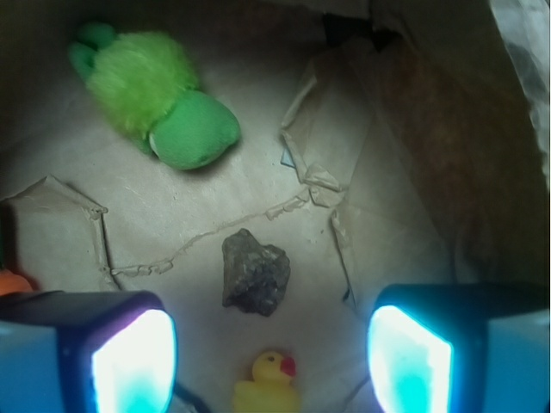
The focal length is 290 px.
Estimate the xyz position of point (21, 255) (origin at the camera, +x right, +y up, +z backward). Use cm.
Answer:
(-11.7, -2.2, -13.0)

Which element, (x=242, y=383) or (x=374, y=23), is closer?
(x=374, y=23)

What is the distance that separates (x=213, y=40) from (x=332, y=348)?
0.543 ft

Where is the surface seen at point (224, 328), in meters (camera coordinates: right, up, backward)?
(-0.019, -0.058, -0.140)

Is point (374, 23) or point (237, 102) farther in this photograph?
point (237, 102)

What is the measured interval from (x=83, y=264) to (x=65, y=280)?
1.2 cm

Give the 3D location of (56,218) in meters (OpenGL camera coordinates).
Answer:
(-0.099, -0.004, -0.132)

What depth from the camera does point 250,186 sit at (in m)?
0.14

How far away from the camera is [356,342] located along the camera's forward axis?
0.475ft

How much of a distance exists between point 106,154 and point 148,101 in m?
0.05

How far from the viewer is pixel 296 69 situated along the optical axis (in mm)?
144

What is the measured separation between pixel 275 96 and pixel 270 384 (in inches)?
5.40

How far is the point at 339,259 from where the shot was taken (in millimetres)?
147

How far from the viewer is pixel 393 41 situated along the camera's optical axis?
0.395 feet

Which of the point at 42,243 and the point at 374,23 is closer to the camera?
the point at 374,23

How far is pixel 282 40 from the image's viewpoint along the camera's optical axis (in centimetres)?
14.1

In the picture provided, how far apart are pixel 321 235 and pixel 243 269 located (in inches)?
1.88

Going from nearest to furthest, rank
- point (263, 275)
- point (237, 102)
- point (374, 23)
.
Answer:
1. point (374, 23)
2. point (263, 275)
3. point (237, 102)

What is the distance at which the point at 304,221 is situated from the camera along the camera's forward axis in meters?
0.15

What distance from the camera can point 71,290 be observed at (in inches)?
5.19

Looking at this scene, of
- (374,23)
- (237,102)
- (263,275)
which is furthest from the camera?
(237,102)

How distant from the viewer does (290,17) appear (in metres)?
0.13

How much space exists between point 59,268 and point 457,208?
200 mm
